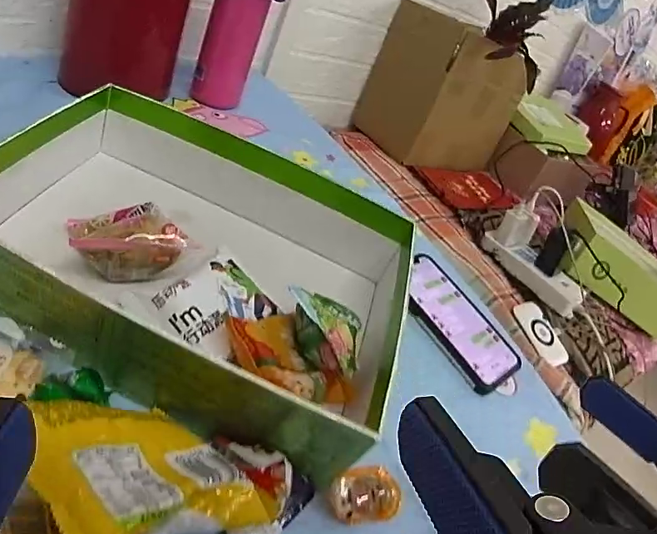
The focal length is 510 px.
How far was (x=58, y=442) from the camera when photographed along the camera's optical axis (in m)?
0.164

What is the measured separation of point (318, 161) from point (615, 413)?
0.424m

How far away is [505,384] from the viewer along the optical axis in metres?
0.413

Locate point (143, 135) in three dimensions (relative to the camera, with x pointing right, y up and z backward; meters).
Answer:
(-0.153, 0.112, -0.401)

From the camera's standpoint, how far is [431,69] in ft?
2.490

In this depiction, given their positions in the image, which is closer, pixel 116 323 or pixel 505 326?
pixel 116 323

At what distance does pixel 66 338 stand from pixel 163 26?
0.373m

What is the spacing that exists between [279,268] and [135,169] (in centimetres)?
15.5

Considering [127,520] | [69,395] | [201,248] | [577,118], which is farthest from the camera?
[577,118]

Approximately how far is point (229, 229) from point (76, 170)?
0.461ft

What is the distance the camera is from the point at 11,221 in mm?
316

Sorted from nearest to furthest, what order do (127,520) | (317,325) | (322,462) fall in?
(127,520) < (322,462) < (317,325)

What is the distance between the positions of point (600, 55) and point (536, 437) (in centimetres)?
126.9

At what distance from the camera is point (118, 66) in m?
0.476

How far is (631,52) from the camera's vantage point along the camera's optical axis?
1322 millimetres

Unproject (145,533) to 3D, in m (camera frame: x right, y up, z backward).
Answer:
(-0.060, -0.095, -0.155)

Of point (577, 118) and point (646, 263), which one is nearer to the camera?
point (646, 263)

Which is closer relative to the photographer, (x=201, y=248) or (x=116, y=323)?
(x=116, y=323)

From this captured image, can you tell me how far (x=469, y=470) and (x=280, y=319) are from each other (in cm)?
22.4

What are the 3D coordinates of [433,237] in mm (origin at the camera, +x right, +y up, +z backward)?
(148, 40, -704)

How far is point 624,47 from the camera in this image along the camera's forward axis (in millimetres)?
1276

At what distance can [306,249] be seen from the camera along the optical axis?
43.0 cm

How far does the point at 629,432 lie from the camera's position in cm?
20.1
